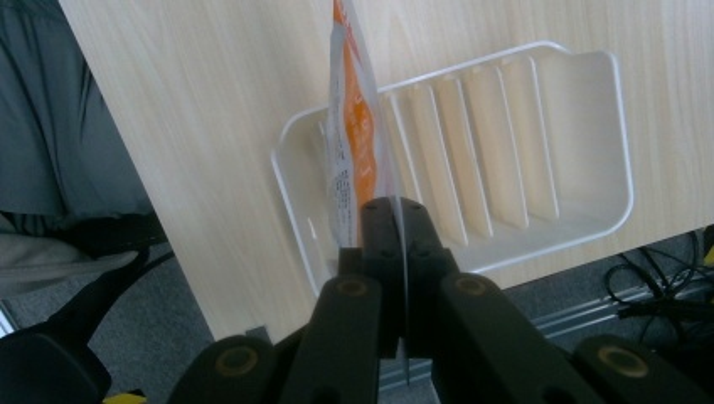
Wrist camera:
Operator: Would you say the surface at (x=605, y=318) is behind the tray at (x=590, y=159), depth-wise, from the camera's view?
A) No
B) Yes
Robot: B)
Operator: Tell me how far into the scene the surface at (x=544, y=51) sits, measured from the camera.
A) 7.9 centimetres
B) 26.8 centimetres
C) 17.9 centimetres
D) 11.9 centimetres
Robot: B)
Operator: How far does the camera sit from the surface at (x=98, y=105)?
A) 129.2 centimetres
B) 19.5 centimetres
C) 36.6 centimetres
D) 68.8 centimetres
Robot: C)
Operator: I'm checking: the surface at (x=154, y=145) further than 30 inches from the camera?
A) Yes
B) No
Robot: B)
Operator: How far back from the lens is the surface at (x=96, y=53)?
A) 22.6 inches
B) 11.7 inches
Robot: B)
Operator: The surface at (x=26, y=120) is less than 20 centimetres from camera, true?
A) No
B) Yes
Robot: A)
